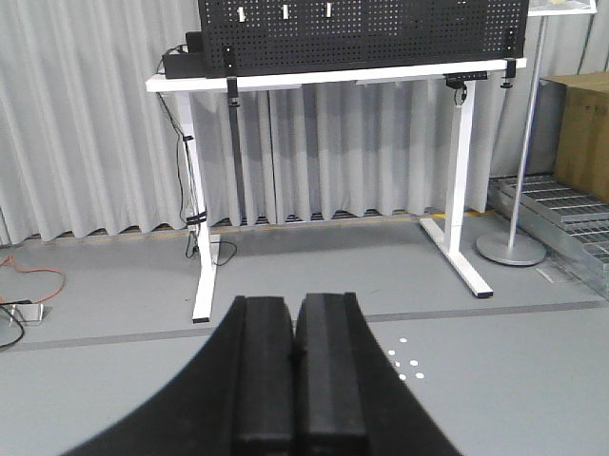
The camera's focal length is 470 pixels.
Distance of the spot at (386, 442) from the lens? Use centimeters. 7.0cm
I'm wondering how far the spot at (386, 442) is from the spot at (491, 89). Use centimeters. 229.9cm
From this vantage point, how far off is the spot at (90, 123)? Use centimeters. 208.2cm
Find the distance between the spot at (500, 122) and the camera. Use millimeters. 2299mm
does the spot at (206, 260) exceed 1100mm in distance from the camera yes
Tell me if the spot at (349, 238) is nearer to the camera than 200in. yes
